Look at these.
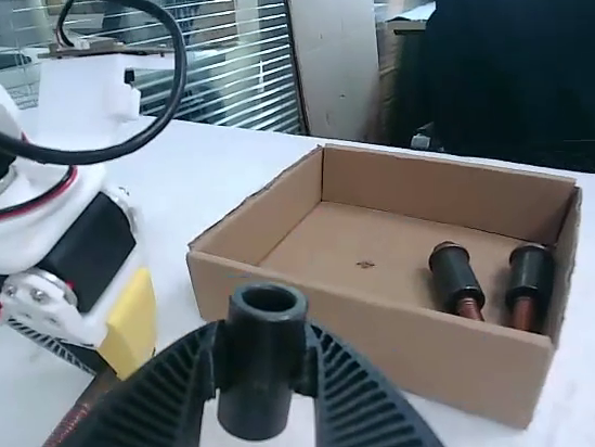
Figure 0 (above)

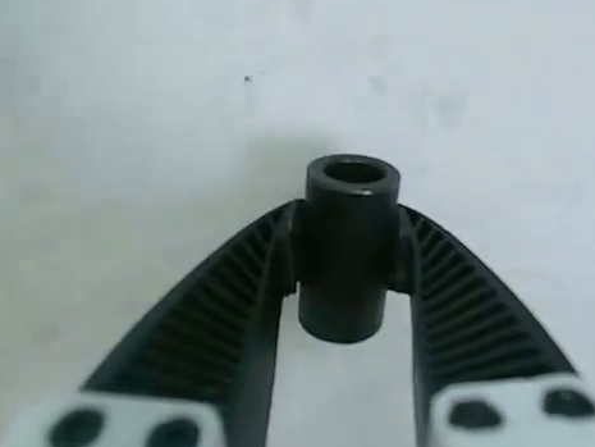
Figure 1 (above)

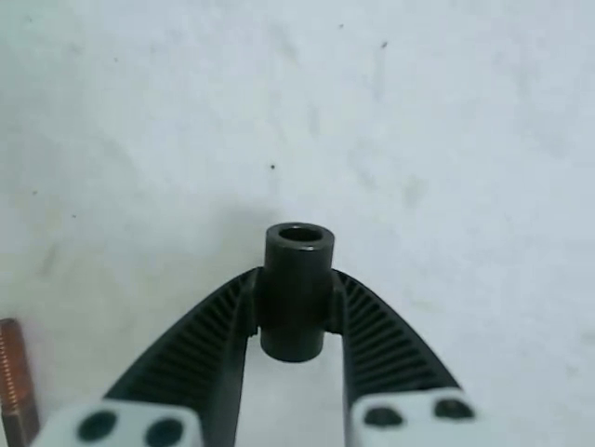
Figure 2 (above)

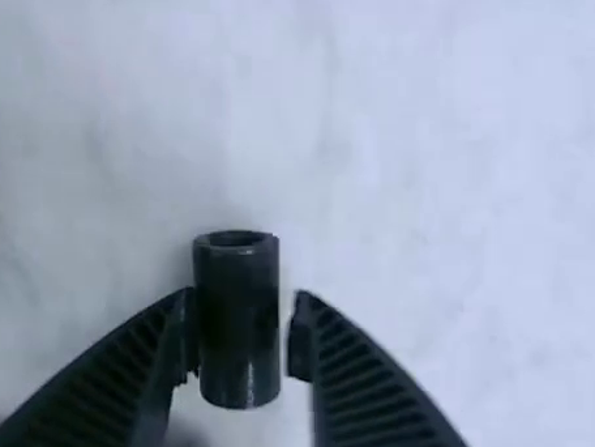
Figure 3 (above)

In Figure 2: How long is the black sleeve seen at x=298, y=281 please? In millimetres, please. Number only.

41

